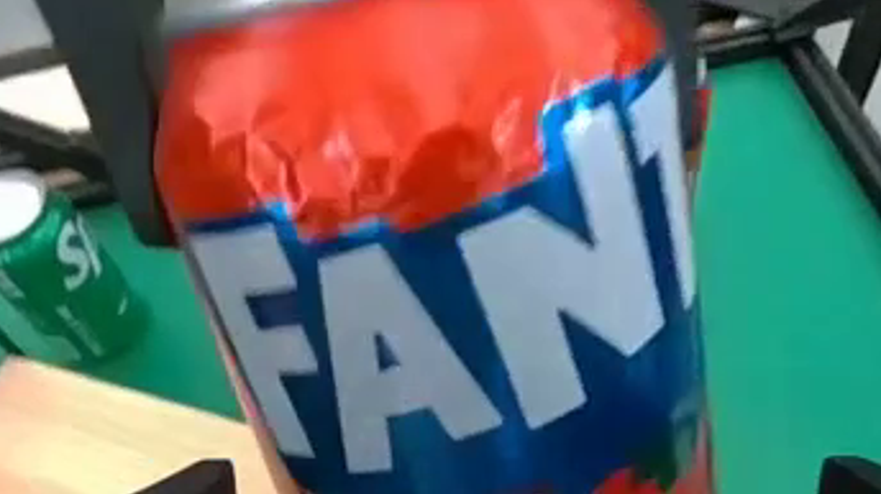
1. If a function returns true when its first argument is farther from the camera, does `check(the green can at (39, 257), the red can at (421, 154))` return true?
yes
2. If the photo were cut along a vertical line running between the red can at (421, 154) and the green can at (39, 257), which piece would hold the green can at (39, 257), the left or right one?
left
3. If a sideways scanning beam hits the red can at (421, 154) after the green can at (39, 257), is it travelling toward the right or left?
right
